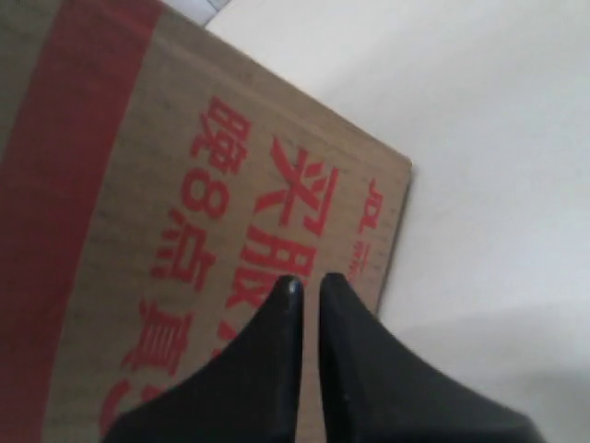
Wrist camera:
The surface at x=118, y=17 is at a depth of 4.4 inches.
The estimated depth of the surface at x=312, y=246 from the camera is 6.7 inches.
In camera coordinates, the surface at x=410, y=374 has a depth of 2.8 inches.
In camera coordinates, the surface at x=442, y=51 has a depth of 9.0 inches.
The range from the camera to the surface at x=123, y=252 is 4.7 inches.
